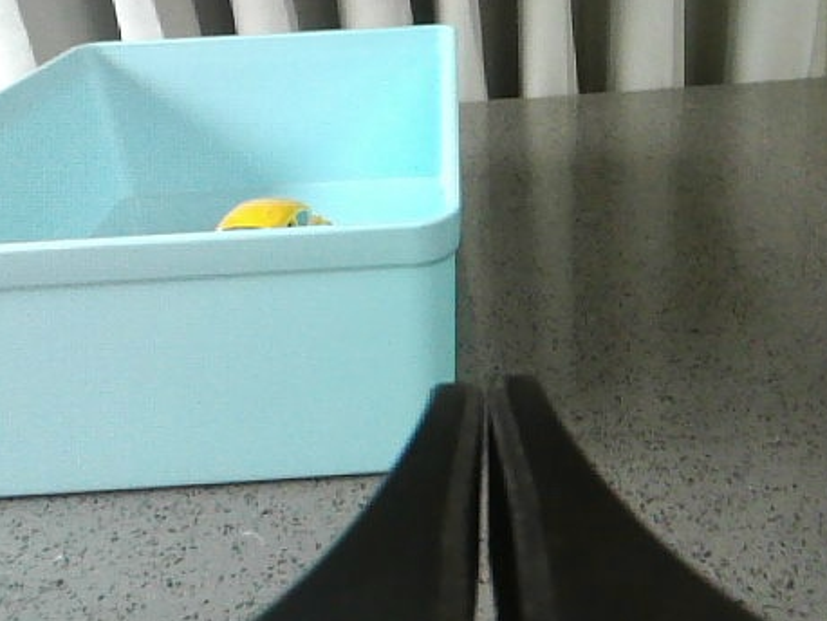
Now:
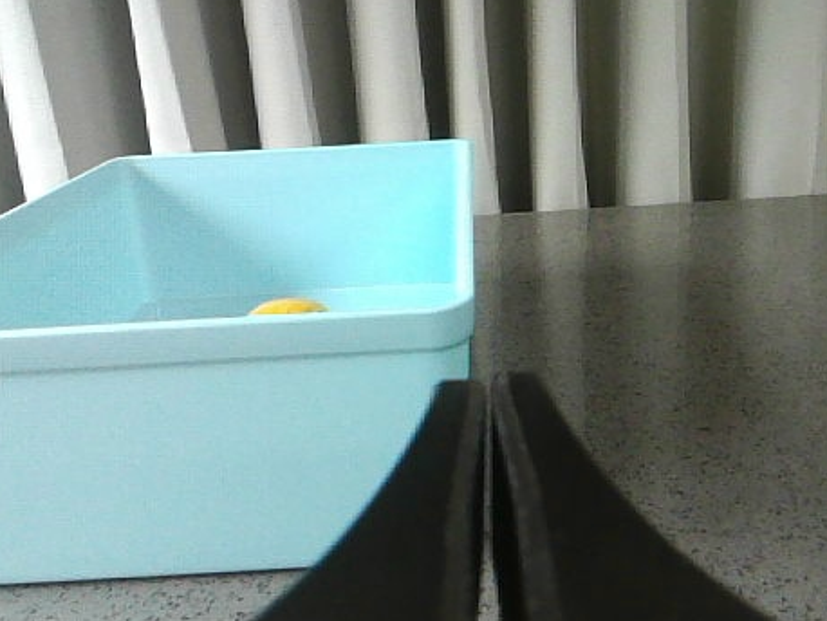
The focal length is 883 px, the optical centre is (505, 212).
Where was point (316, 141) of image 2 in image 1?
[294, 23]
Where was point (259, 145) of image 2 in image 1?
[233, 28]
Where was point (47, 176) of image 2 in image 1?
[13, 60]
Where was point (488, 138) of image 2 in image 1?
[474, 20]
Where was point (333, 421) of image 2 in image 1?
[317, 339]
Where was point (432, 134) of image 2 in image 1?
[415, 16]
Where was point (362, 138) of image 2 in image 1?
[341, 19]
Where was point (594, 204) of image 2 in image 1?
[584, 90]
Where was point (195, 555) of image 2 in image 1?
[183, 468]
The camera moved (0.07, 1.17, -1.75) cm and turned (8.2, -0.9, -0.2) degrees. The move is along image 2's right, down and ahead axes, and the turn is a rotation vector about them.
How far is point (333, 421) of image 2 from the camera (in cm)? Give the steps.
Same point in image 1: (317, 339)
Lens distortion: small
Corrected for the turn = (317, 339) rotated by (-8.2, 0.9, 0.2) degrees = (325, 470)
Shift in y = 470 − 421 = 49 px
Pixels from centre = 470 − 212 = 258 px
Depth = (focal length × move down − pixels from centre × move ahead) ÷ shift = (883 × 1.17 − 258 × (-1.75)) ÷ 49 = (1033.11 − (-451.5)) ÷ 49 = 1484.61 ÷ 49 = 30.3 cm
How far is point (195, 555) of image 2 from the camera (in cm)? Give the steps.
Same point in image 1: (183, 468)
Lens distortion: small
Corrected for the turn = (183, 468) rotated by (-8.2, 0.9, 0.2) degrees = (181, 609)
Shift in y = 609 − 555 = 54 px
Pixels from centre = 609 − 212 = 397 px
Depth = (focal length × move down − pixels from centre × move ahead) ÷ shift = (883 × 1.17 − 397 × (-1.75)) ÷ 54 = (1033.11 − (-694.75)) ÷ 54 = 1727.86 ÷ 54 = 32.0 cm
